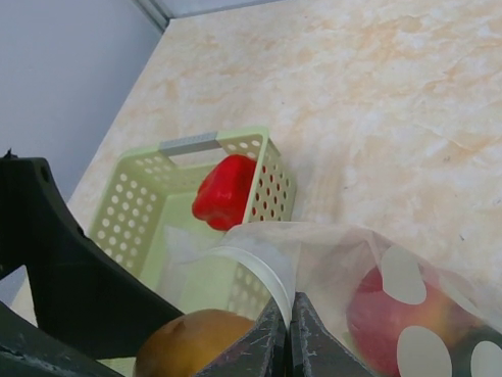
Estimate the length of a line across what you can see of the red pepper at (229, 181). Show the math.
Actual span ≈ 8.2 cm
Edges: (211, 227), (240, 154)
Span in the image = √((240 − 211)² + (227 − 154)²) = 79 px
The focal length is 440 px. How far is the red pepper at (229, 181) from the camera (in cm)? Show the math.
Distance from the camera = focal length × actual span / span in the image = 440 × 8.2 / 79 = 45.7 cm
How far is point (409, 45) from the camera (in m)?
0.50
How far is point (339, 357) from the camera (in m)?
0.09
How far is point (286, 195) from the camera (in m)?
0.46
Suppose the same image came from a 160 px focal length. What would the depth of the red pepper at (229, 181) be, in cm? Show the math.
Distance from the camera = focal length × actual span / span in the image = 160 × 8.2 / 79 = 16.6 cm
